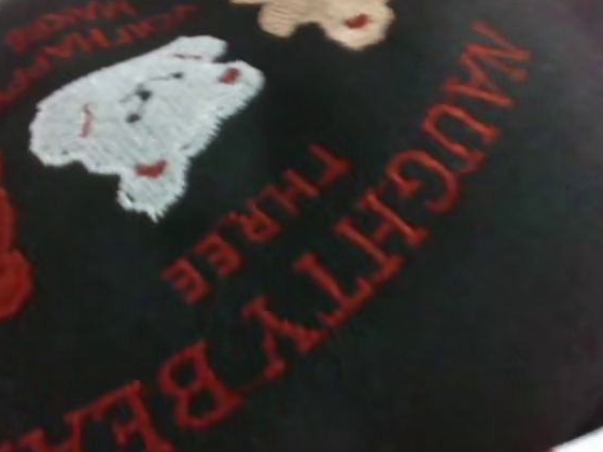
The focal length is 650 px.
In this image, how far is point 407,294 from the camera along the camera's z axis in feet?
0.320

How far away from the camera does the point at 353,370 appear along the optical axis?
0.306 feet

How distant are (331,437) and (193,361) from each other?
0.023m

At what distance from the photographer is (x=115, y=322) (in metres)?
0.100

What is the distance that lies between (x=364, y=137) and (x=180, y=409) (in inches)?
2.06

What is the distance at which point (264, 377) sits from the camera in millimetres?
94

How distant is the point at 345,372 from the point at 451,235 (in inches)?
1.06

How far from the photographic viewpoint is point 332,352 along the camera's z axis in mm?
95

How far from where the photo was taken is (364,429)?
91 millimetres

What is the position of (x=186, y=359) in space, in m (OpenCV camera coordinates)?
(-0.017, 0.020, 0.096)

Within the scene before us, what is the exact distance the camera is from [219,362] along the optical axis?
0.314 feet

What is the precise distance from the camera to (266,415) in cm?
9.2

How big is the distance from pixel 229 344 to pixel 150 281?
0.017 metres

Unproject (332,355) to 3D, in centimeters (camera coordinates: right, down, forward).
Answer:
(0.4, 1.9, 9.4)

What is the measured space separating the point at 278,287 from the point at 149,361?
2.2 cm

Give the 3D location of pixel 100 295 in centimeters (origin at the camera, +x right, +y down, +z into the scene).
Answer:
(-3.1, 1.1, 10.2)

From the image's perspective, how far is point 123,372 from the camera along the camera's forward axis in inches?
3.80
